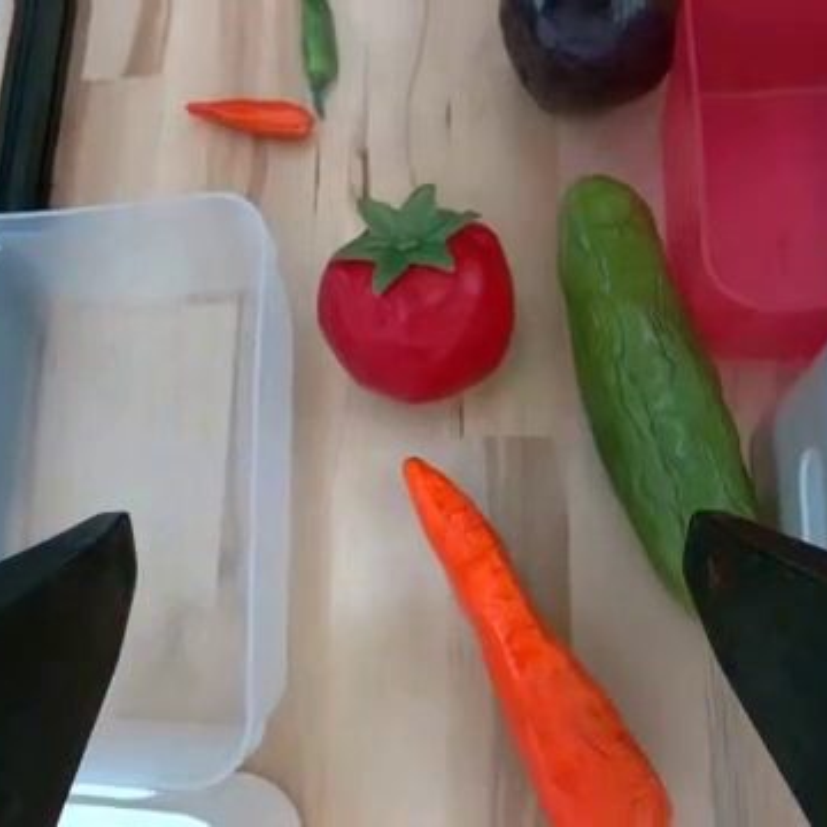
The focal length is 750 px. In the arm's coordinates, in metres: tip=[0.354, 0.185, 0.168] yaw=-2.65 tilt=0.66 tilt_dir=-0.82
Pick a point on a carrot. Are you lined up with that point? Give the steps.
Carrot: at (531, 651)
Spot straight below the gripper: (461, 603)
Offset right in the picture ≈ 0.022 m
Offset up in the picture ≈ -0.016 m
Picture right, in the arm's axes = (cos(yaw), sin(yaw)) = (cos(-2.65), sin(-2.65)) = (-0.882, -0.472)
Picture up, in the arm's axes = (-sin(yaw), cos(yaw)) = (0.472, -0.882)
Move = offset right × picture right + offset up × picture up = 0.022 × (-0.882, -0.472) + (-0.016) × (0.472, -0.882) = (-0.027, 0.004) m
New position = tip + move = (0.354, 0.185) + (-0.027, 0.004) = (0.327, 0.189) m
Length of the move = √((-0.027)² + 0.004²) = 0.027 m
Lined up (within 0.02 m)? 0.027 ≥ 0.02, so no
